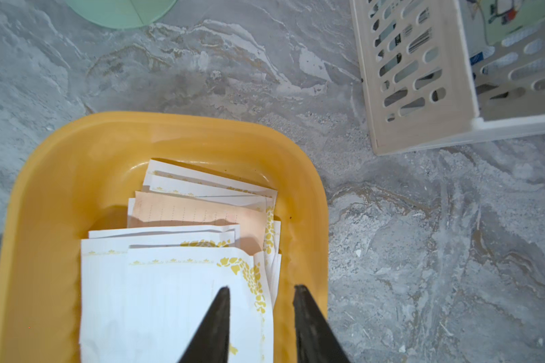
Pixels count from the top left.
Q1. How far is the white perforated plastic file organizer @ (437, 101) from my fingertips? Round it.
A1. Looks like 6 inches.

